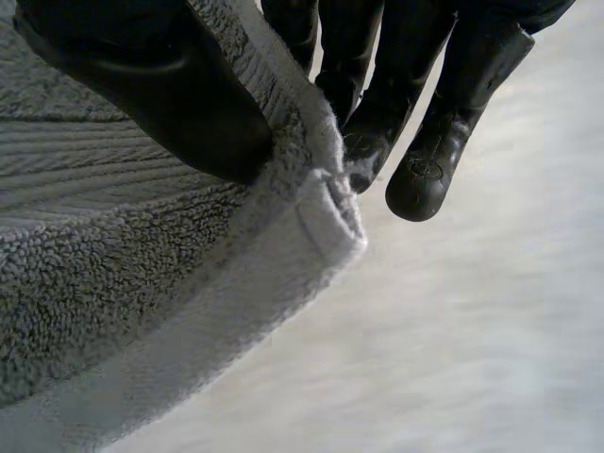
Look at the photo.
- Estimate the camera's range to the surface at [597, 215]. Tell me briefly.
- It's roughly 72cm from the lens.
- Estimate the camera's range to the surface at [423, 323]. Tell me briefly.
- It's roughly 63cm from the lens.
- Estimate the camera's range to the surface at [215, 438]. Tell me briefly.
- It's roughly 54cm from the lens.
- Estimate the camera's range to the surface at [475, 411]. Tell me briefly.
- It's roughly 63cm from the lens.
